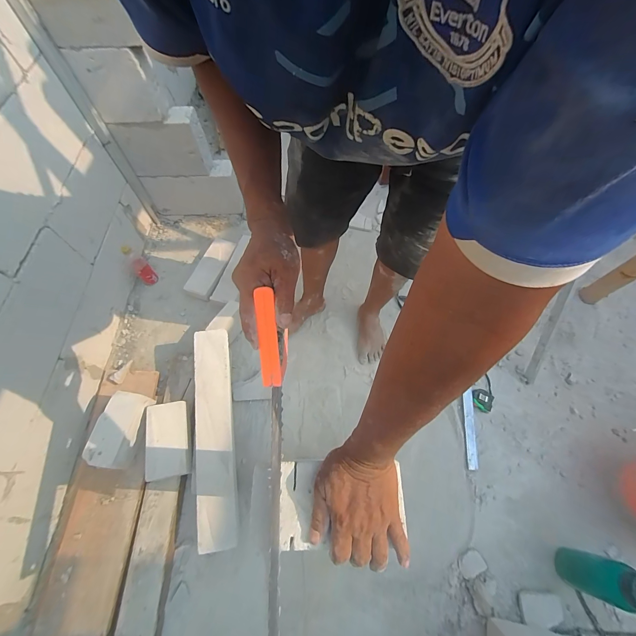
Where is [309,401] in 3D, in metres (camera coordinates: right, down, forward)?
(-0.030, 0.292, 1.069)

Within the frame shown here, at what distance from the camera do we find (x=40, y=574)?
863mm

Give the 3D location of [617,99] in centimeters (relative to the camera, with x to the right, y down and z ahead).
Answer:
(10.6, -7.7, 10.9)

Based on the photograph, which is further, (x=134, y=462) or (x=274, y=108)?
(x=134, y=462)

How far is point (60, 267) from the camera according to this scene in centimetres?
89.8

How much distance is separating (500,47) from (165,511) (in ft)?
3.737

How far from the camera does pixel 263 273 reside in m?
0.341

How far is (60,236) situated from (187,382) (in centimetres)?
57.6

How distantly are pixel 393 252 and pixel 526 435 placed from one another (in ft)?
2.711

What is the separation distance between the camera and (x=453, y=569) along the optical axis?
2.854 feet

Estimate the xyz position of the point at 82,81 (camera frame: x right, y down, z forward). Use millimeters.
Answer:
(-723, -727, 939)

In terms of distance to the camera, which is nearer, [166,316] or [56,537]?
[56,537]

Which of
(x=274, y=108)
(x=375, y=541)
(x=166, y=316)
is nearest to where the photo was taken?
(x=274, y=108)

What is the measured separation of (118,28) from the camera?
0.828 metres

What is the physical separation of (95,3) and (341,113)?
986 mm

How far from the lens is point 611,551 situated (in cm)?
90.2

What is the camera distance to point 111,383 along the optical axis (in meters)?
1.097

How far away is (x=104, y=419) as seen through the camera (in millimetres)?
884

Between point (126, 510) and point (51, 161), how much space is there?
102.2 centimetres

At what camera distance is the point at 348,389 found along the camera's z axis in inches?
42.98

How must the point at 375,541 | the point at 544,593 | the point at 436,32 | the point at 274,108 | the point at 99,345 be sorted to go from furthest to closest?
the point at 99,345
the point at 544,593
the point at 375,541
the point at 274,108
the point at 436,32

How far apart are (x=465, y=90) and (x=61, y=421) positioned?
1.209 metres
